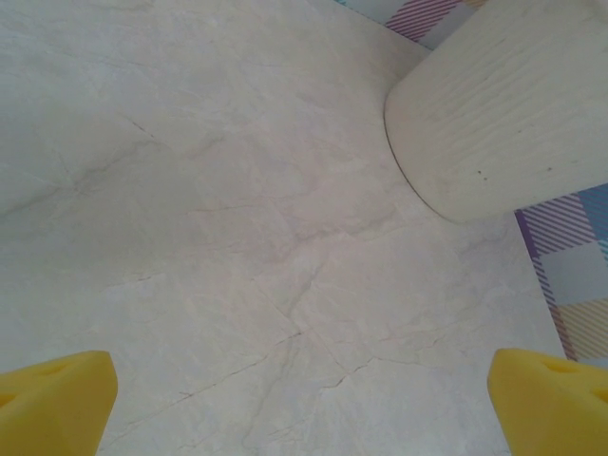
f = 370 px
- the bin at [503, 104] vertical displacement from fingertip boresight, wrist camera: Up 24 mm.
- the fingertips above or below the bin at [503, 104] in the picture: Below.
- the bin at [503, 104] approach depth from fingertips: 301 mm.
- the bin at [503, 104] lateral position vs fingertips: Right 196 mm.
